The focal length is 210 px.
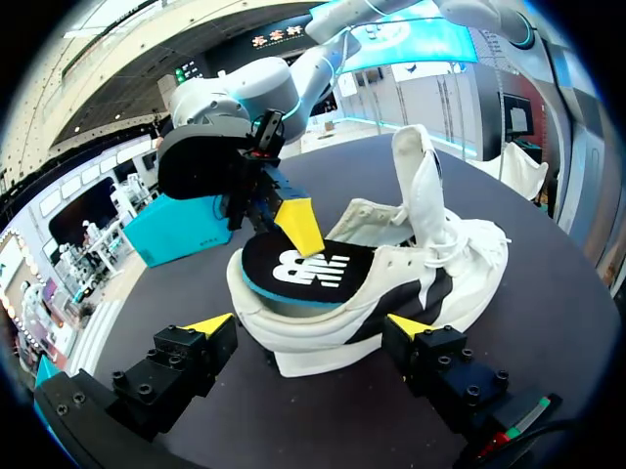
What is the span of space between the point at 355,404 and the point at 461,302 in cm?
12.2

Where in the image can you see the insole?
[308, 269]

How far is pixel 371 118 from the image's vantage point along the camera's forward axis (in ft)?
16.064

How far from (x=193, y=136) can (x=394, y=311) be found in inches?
7.84

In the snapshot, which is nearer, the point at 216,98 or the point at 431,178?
the point at 431,178

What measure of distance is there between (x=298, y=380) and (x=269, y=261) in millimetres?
127

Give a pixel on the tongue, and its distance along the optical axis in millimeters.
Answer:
[418, 186], 94 millimeters

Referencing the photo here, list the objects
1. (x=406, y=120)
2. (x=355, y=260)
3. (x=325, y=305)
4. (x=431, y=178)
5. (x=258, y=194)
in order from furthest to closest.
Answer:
(x=406, y=120), (x=258, y=194), (x=355, y=260), (x=325, y=305), (x=431, y=178)

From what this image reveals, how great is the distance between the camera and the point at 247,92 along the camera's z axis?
0.202 metres

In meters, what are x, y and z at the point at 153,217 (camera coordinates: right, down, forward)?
(-0.355, -0.050, 0.364)

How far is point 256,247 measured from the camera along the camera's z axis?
0.134 meters

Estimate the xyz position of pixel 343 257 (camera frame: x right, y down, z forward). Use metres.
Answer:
(0.024, 0.013, 0.150)

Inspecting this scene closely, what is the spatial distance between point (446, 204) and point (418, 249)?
0.878 ft

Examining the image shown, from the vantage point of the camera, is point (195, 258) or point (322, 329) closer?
point (322, 329)

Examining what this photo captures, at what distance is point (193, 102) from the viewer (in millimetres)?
190

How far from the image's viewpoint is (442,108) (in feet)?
8.324

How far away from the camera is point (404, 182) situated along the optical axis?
0.480 ft

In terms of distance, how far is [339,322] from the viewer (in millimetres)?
124

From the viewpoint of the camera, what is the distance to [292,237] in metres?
0.143
